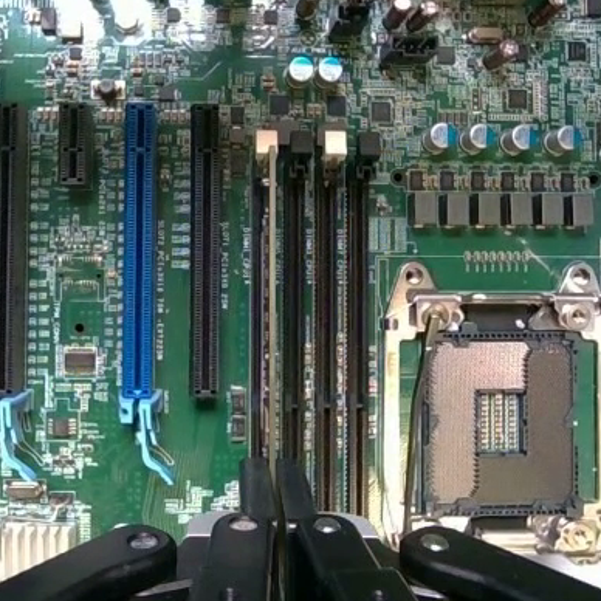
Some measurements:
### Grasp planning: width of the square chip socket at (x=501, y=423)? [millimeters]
49 mm

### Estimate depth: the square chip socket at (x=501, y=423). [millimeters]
198 mm

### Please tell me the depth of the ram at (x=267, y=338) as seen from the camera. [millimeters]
195 mm

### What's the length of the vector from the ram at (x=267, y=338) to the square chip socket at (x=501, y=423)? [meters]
0.082 m

